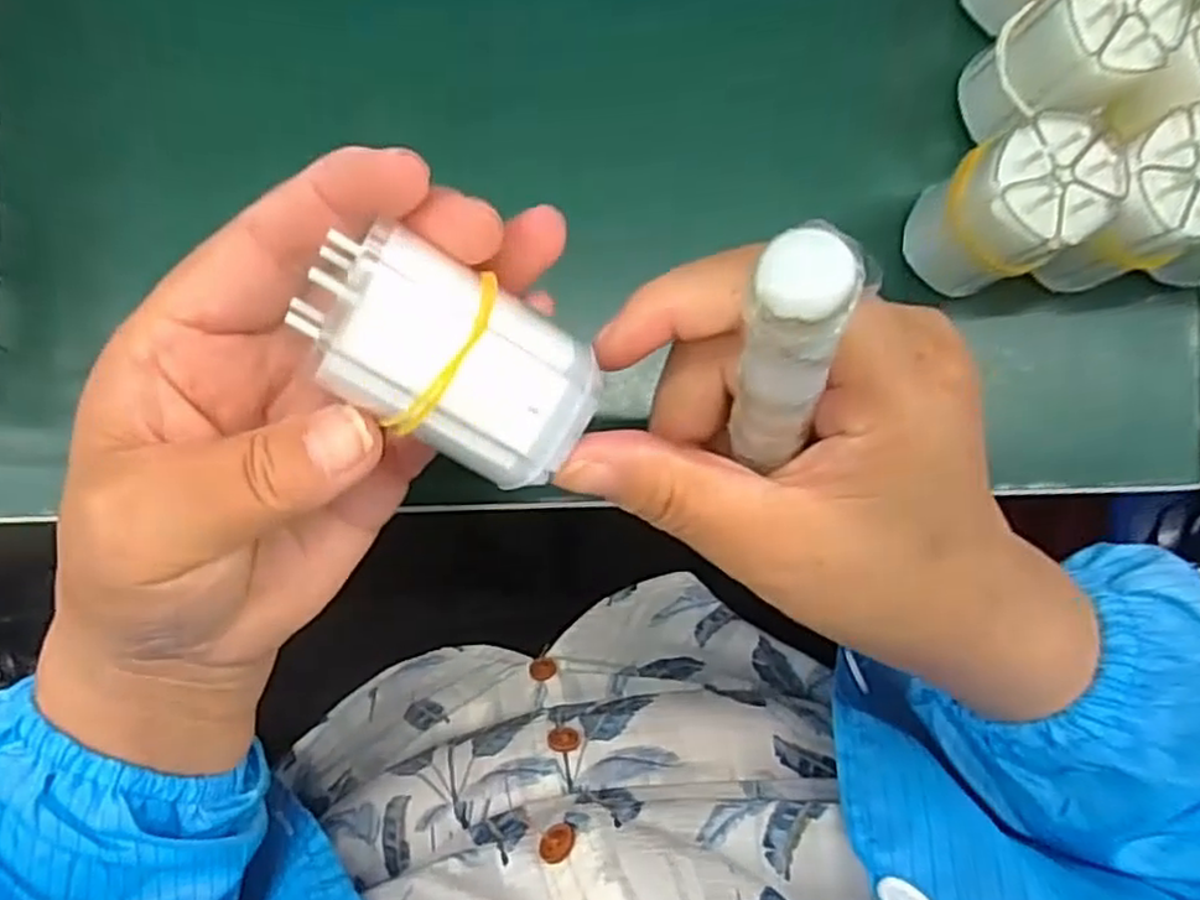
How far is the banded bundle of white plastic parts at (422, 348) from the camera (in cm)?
17.9
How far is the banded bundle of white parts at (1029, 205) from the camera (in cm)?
26.4
